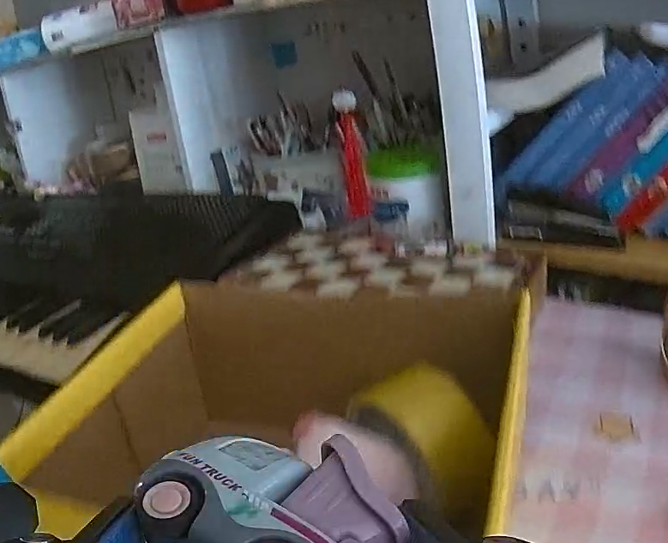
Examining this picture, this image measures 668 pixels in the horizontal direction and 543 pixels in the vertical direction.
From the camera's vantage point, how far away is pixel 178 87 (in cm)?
84.0

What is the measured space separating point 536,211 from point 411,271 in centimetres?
16.3

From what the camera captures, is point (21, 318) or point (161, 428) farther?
point (21, 318)

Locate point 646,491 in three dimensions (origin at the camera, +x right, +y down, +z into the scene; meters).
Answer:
(0.206, 0.134, 0.361)

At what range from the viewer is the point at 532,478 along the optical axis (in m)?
0.39

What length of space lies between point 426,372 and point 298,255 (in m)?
0.32

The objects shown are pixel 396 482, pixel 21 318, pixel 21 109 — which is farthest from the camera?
pixel 21 109

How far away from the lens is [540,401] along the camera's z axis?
464 millimetres

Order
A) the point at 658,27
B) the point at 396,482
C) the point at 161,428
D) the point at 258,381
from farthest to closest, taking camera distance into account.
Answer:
the point at 658,27, the point at 258,381, the point at 161,428, the point at 396,482

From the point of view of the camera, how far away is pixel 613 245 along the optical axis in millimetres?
606

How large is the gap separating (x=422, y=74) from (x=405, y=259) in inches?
14.79

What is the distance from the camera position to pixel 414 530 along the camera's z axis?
0.373ft

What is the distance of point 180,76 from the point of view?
2.748 feet

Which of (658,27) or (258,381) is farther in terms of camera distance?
(658,27)

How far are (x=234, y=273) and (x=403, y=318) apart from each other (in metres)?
0.29

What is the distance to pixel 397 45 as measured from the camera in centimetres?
88.5

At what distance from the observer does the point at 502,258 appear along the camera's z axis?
0.59 metres

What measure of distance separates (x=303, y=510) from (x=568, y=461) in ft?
1.10

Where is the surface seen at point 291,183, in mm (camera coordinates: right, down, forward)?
(-58, -123, 884)

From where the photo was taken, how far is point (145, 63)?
113.9cm

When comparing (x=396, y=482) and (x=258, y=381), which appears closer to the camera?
(x=396, y=482)

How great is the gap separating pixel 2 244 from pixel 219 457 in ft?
2.95

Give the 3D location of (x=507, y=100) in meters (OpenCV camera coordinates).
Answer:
(0.171, -0.170, 0.600)
